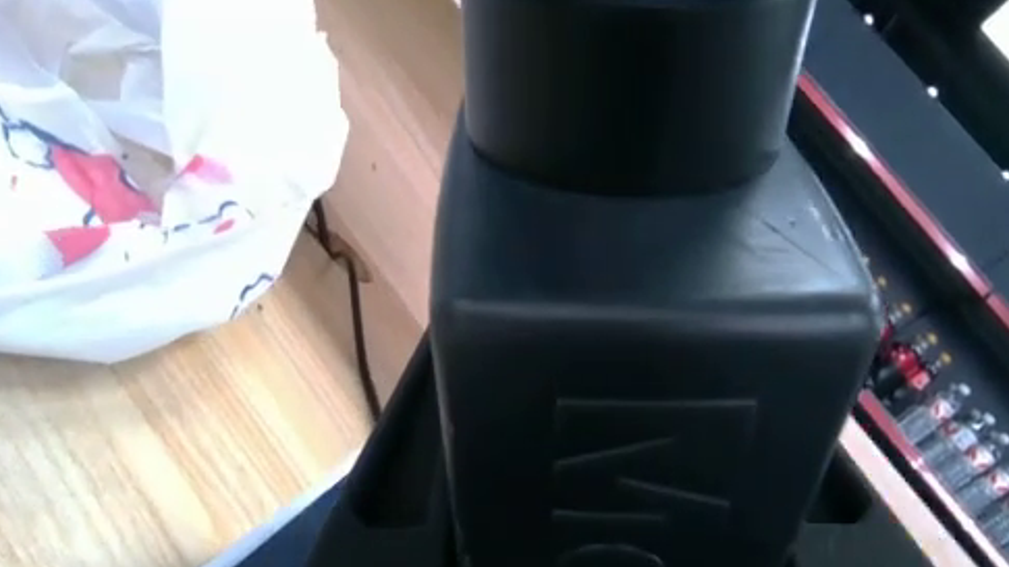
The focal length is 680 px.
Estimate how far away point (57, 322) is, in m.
0.171
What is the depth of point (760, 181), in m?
0.063
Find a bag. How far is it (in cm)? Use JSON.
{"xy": [113, 121], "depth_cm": 29.8}
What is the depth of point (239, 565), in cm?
12.0
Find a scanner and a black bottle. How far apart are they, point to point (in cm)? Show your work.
Scanner: pixel (611, 538), depth ≈ 6.8 cm
Black bottle: pixel (657, 310), depth ≈ 5.3 cm
Difference across the image ≈ 2.2 cm
Depth difference = 6.8 - 5.3 = 1.5 cm
Straight-line distance = sqrt(difference across the image^2 + depth difference^2) = sqrt(2.2^2 + 1.5^2) = 2.7 cm
